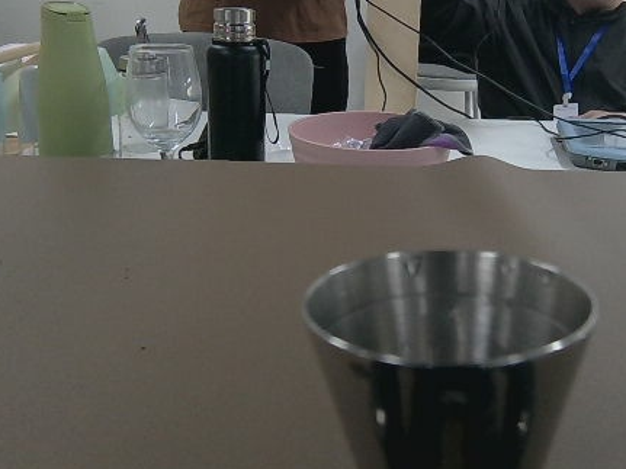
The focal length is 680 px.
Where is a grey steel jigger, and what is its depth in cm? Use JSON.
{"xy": [450, 349], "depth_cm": 20.3}
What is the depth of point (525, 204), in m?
0.543
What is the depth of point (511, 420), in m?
0.150
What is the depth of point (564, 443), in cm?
27.1
